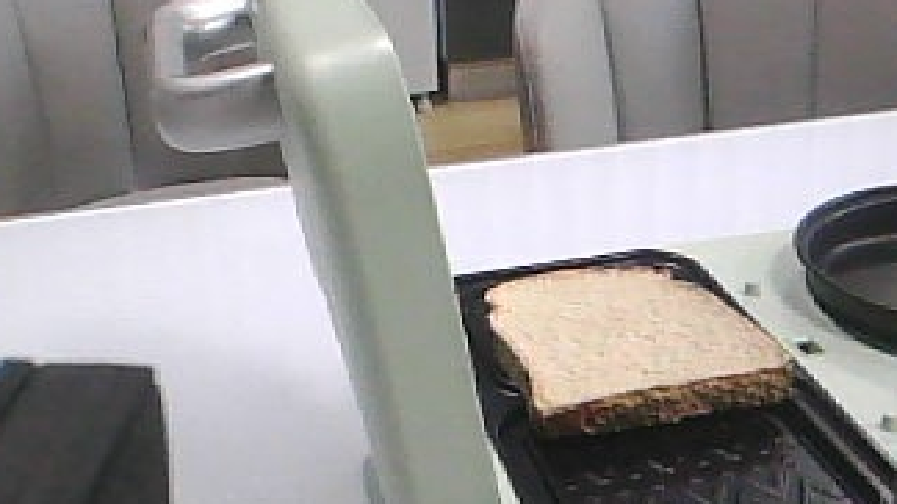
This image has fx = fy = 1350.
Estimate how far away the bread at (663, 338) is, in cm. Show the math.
Actual size ≈ 10.7 cm
Opposite edges: (502, 361), (757, 326)
Size in pixels = √((757 − 502)² + (361 − 326)²) = 257 px
Depth = focal length × actual size ÷ size in pixels = 1350 × 10.7 ÷ 257 = 56.2 cm
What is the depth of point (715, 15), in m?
1.514
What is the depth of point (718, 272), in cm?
65.6
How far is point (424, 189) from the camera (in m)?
0.366
